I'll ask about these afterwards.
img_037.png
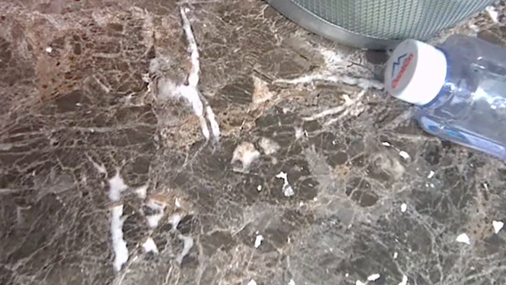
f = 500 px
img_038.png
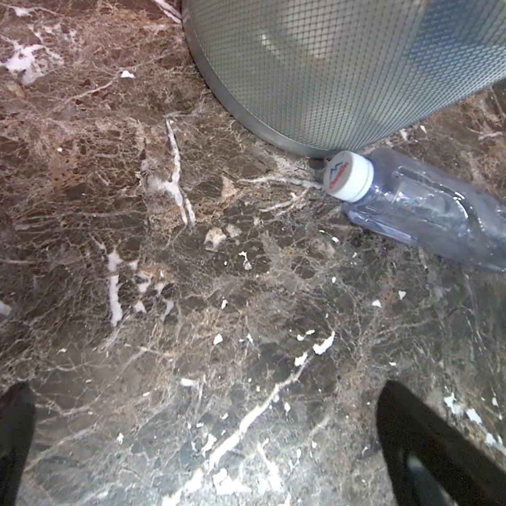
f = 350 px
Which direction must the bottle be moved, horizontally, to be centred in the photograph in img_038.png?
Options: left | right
left
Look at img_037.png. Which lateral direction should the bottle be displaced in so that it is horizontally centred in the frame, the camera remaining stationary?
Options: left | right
left
